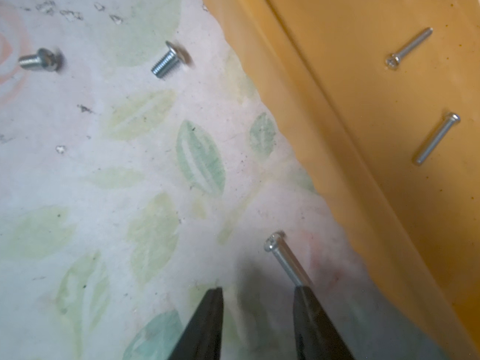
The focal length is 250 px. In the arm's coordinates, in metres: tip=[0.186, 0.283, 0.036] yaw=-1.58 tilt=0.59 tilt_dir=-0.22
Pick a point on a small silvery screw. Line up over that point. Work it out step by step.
Small silvery screw: pixel (41, 61)
Going straight down, the gripper lands at: (246, 274)
Offset right in the image ≈ -0.094 m
Offset up in the image ≈ 0.090 m
Image right, in the arm's axes = (cos(yaw), sin(yaw)) = (cos(-1.58), sin(-1.58)) = (-0.009, -1.000)
Image up, in the arm's axes = (-sin(yaw), cos(yaw)) = (1.000, -0.009)
Move = offset right × image right + offset up × image up = -0.094 × (-0.009, -1.000) + 0.090 × (1.000, -0.009) = (0.091, 0.093) m
New position = tip + move = (0.186, 0.283) + (0.091, 0.093) = (0.277, 0.376) m
Length of the move = √(0.091² + 0.093²) = 0.130 m
Lined up already (within 0.02 m)? 0.130 ≥ 0.02, so no
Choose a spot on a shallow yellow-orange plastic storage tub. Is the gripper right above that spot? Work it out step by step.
Shallow yellow-orange plastic storage tub: pixel (475, 231)
Going straight down, the gripper lands at: (246, 274)
Offset right in the image ≈ 0.129 m
Offset up in the image ≈ 0.017 m
Image right, in the arm's axes = (cos(yaw), sin(yaw)) = (cos(-1.58), sin(-1.58)) = (-0.009, -1.000)
Image up, in the arm's axes = (-sin(yaw), cos(yaw)) = (1.000, -0.009)
Move = offset right × image right + offset up × image up = 0.129 × (-0.009, -1.000) + 0.017 × (1.000, -0.009) = (0.016, -0.129) m
New position = tip + move = (0.186, 0.283) + (0.016, -0.129) = (0.202, 0.154) m
Length of the move = √(0.016² + (-0.129)²) = 0.130 m
Lined up (within 0.02 m)? 0.130 ≥ 0.02, so no
